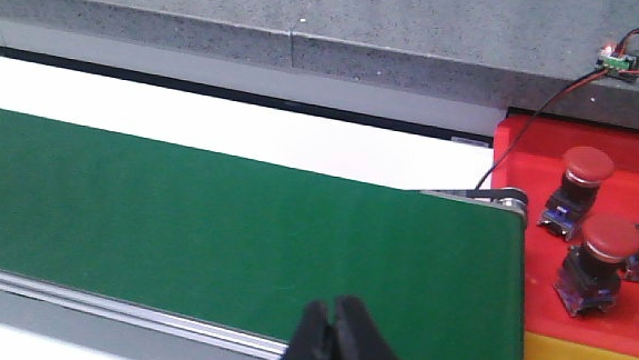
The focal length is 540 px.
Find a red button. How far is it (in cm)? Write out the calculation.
Position in the image: (611, 238)
Endpoints: (596, 214), (625, 257)
Span in pixels = sqrt((625 - 596)**2 + (257 - 214)**2) = 52 px
Real span ~ 3.5 cm
Distance from the camera = focal length * real span / span in pixels = 540 * 3.5 / 52 = 36.3 cm
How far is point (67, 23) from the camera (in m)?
0.599
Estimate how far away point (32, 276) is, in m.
0.345
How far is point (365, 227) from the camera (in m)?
0.385
